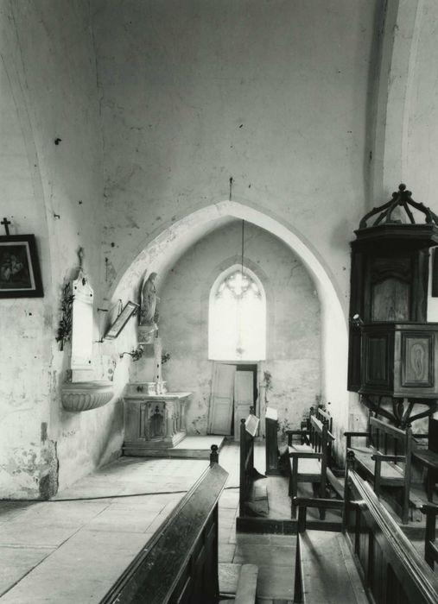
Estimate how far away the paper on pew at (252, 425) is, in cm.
643.4
